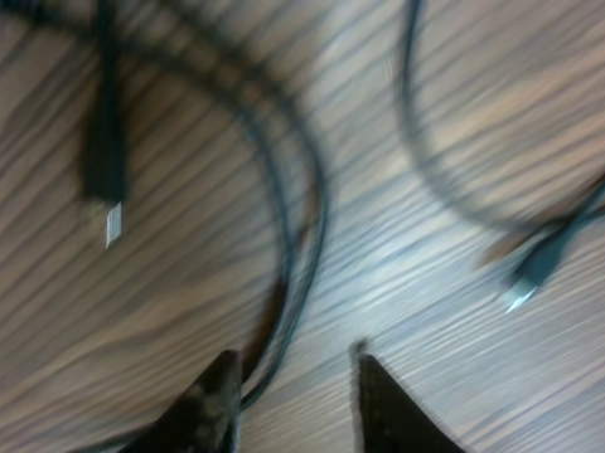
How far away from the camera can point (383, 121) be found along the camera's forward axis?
0.466ft

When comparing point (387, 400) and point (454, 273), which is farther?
point (454, 273)

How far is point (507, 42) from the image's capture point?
135 mm

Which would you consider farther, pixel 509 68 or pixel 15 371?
pixel 15 371

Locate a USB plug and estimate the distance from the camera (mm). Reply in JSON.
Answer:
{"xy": [105, 176], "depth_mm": 137}

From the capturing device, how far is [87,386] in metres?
0.179

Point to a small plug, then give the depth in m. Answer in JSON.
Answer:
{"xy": [528, 267], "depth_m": 0.172}

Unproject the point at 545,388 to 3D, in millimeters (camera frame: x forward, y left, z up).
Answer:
(219, -131, -87)

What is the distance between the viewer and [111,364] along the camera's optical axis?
6.90 inches

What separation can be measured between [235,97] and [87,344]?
4.68 inches

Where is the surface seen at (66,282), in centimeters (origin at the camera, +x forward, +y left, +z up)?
(15.5, 9.0, -2.1)

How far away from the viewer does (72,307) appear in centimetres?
16.0

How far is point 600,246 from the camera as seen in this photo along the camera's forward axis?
0.586 feet

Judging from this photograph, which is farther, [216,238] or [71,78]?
[216,238]

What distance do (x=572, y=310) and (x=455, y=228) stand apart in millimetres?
84

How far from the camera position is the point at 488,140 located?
15.0cm

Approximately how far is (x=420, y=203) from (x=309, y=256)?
4.8cm

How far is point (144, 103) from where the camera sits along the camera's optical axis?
13.0 cm

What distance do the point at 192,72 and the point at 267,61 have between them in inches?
0.94
